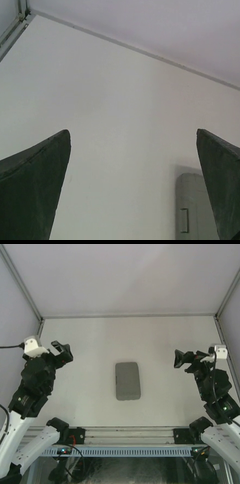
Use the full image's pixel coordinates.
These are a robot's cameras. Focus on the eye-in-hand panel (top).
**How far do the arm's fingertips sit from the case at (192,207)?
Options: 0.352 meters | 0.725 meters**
0.352 meters

